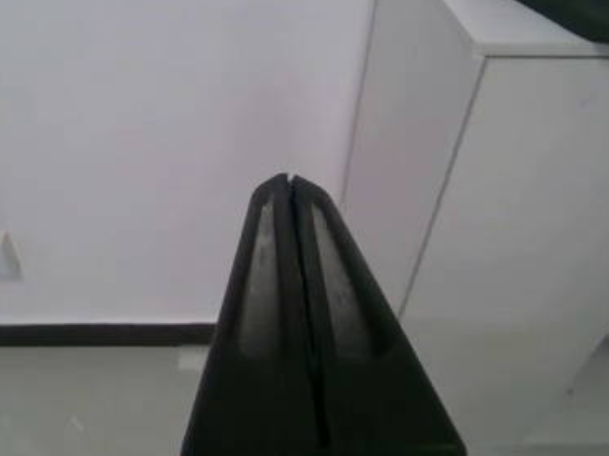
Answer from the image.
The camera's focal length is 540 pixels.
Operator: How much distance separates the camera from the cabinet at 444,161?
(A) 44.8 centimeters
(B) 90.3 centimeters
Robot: A
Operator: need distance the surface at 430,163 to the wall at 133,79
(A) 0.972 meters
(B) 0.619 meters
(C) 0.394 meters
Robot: C
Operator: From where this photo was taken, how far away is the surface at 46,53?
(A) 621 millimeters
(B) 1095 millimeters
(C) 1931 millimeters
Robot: A
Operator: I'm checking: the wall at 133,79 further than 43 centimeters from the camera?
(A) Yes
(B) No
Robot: A
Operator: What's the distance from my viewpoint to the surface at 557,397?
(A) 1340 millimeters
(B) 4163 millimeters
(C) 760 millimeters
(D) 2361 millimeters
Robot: C
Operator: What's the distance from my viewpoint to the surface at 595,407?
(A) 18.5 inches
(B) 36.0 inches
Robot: B
